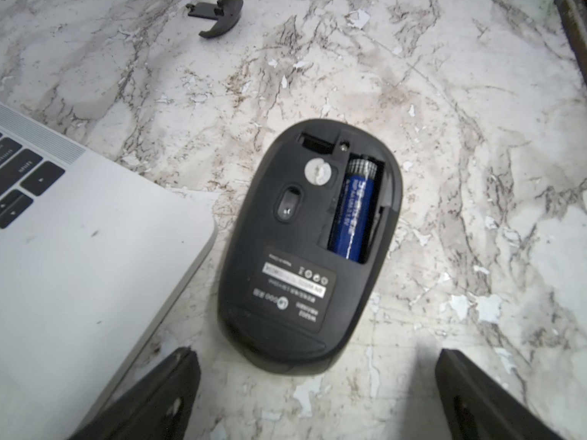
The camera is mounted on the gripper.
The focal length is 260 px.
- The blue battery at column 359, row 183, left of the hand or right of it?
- right
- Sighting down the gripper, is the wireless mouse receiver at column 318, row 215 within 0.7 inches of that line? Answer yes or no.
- no
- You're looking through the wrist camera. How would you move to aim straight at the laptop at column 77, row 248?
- 4.3 inches to the left and 0.9 inches up
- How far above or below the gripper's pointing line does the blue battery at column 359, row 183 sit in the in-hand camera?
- 2.0 inches up
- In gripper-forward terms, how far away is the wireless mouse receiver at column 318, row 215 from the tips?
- ~1.3 inches
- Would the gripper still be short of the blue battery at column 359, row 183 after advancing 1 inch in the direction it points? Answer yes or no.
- yes
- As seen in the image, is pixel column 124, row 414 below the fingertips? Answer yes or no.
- yes
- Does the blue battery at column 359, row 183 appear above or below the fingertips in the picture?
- above
